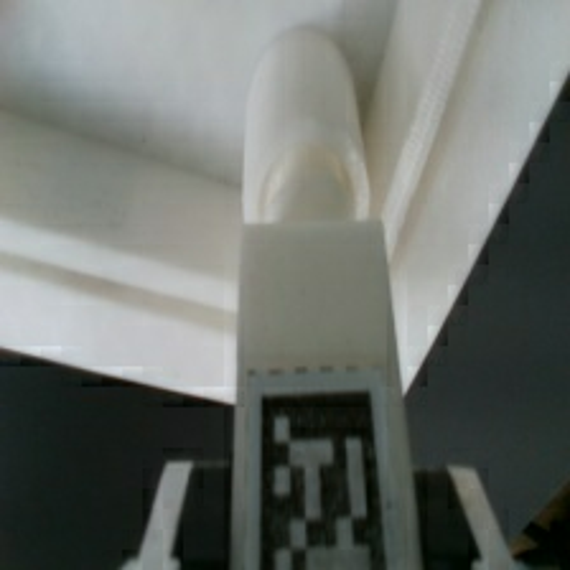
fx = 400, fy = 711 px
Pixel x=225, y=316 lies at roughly 12.3cm from the camera.
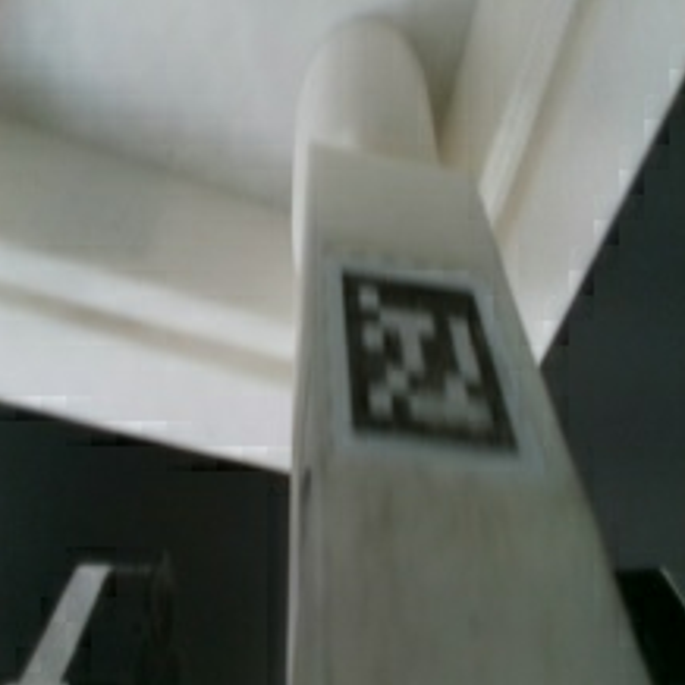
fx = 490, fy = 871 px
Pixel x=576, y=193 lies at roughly 9.9cm from the camera.
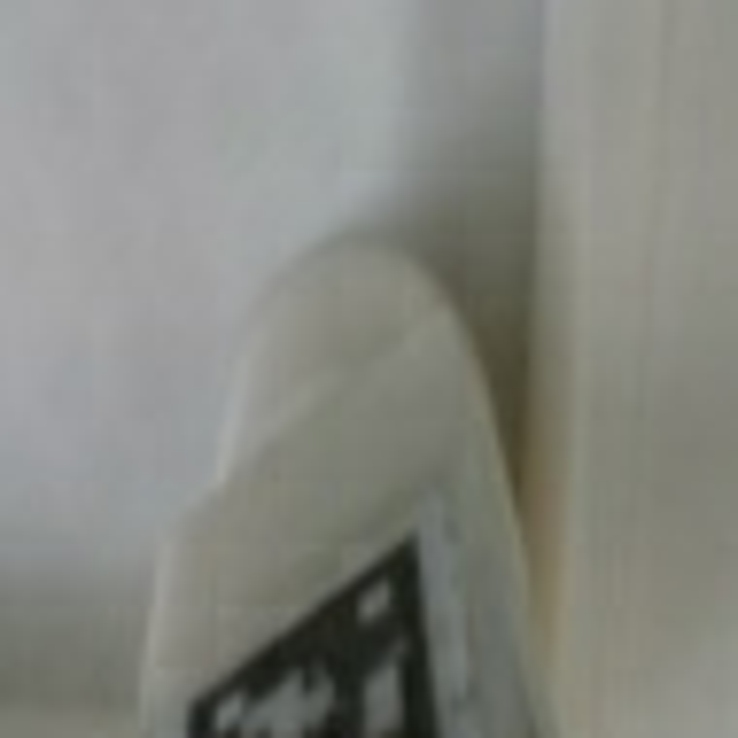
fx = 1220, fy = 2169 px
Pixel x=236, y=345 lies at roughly 14.3cm from the camera.
